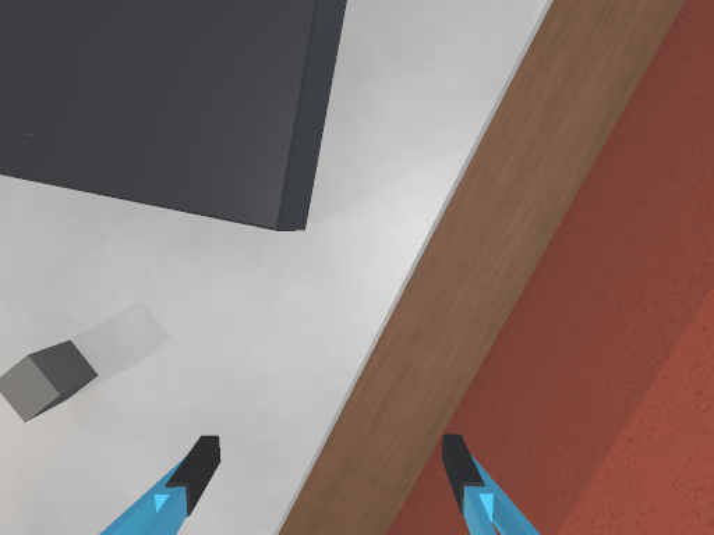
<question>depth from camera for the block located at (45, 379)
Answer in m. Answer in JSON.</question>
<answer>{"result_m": 0.145}</answer>
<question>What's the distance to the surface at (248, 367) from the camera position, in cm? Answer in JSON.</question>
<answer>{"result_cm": 16.0}</answer>
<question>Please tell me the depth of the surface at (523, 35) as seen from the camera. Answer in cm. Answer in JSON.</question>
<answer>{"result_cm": 13.9}</answer>
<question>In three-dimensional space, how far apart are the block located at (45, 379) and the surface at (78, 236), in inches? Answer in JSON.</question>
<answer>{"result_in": 2.3}</answer>
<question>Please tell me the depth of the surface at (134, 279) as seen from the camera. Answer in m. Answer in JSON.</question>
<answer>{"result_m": 0.159}</answer>
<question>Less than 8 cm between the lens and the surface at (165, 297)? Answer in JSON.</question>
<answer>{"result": false}</answer>
